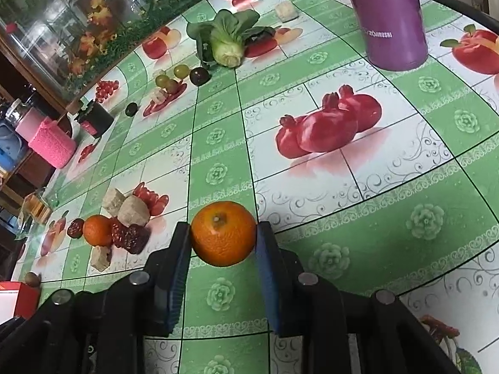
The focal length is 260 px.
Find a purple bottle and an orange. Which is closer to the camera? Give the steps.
Purple bottle: pixel (394, 10), depth ≈ 13.7 cm
Orange: pixel (223, 228), depth ≈ 11.3 cm
Comparison: 11.3 < 13.7
Answer: orange
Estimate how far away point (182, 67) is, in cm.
39.9
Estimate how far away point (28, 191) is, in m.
1.770
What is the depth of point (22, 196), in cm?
170.8
